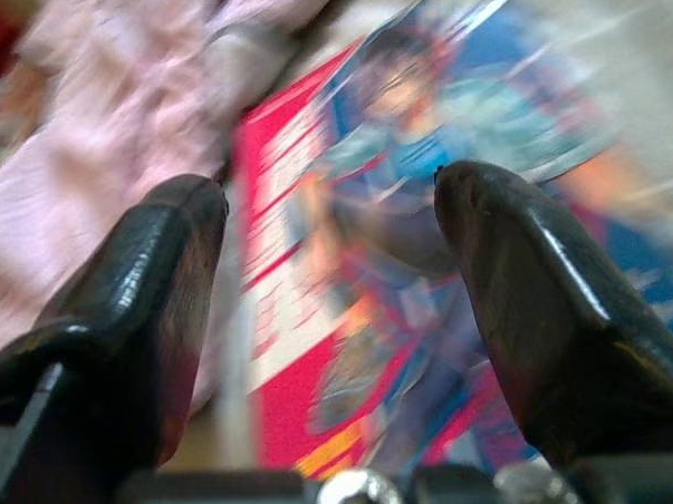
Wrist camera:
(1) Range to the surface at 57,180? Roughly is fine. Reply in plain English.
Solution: 27 centimetres, roughly.
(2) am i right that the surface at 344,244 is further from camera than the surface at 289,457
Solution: Yes
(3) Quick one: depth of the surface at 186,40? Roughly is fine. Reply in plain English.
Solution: Maybe 25 centimetres.
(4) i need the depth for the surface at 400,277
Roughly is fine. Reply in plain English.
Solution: About 15 centimetres.
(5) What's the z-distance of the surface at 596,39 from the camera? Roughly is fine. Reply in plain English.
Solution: 16 centimetres.
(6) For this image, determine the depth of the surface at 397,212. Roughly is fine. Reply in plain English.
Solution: It's roughly 16 centimetres from the lens.
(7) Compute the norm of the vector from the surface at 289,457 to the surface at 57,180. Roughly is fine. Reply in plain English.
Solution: approx 23 centimetres
